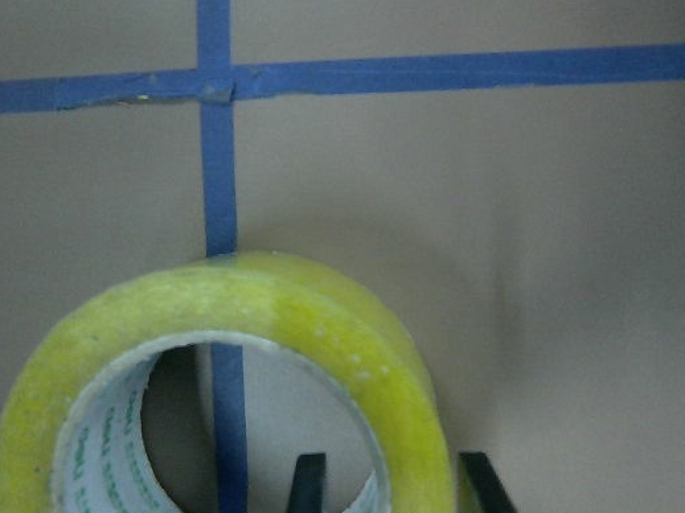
Work out which of the point at x=382, y=361 and the point at x=511, y=352 is closer to the camera.
=> the point at x=382, y=361
Tell me the distance from the viewpoint to the point at x=28, y=208.
=> about 19.3 cm
I'd like the distance from the camera to the point at x=284, y=411.
=> about 19.1 cm
What's the camera's distance to the point at x=40, y=65?
=> about 18.8 cm
The point at x=515, y=458 — depth?
=> about 18.6 cm
